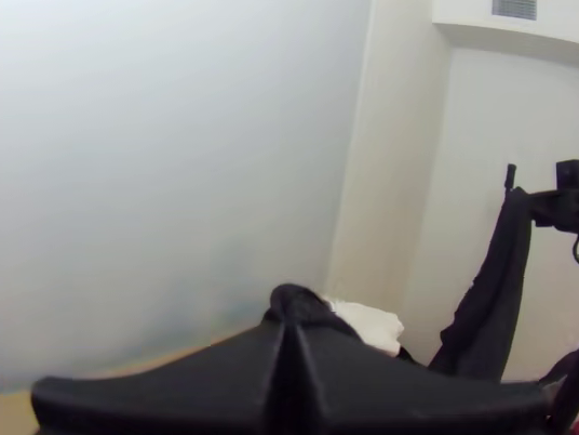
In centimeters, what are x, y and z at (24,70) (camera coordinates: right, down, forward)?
(-47.6, -26.9, 51.0)

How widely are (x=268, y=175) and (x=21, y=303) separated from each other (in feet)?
2.360

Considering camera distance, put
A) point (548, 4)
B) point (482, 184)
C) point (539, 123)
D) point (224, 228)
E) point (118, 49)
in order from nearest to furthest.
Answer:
point (118, 49)
point (224, 228)
point (548, 4)
point (539, 123)
point (482, 184)

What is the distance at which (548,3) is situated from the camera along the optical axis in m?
1.148

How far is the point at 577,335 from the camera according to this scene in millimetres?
1400

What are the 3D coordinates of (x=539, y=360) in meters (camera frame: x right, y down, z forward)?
(1.316, 0.738, 1.531)

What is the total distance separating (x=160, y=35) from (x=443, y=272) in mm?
1770

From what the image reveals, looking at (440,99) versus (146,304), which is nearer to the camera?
(146,304)

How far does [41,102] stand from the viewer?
554 mm

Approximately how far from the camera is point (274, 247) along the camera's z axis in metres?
1.143

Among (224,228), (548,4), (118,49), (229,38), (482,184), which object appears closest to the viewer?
(118,49)

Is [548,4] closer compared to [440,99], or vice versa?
[548,4]

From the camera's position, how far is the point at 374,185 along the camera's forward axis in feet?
4.766

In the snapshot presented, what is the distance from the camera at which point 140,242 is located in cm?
79.6

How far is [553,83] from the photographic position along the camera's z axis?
139.6 centimetres

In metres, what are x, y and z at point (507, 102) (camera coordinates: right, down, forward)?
(1.080, -0.581, 1.568)

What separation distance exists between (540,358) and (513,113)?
4.165ft

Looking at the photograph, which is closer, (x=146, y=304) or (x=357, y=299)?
(x=146, y=304)

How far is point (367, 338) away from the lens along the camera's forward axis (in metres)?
0.874

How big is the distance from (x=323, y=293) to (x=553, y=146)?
4.291ft

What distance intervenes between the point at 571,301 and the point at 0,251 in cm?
216.3

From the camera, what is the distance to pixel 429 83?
1.622 metres

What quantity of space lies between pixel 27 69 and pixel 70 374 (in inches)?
26.30
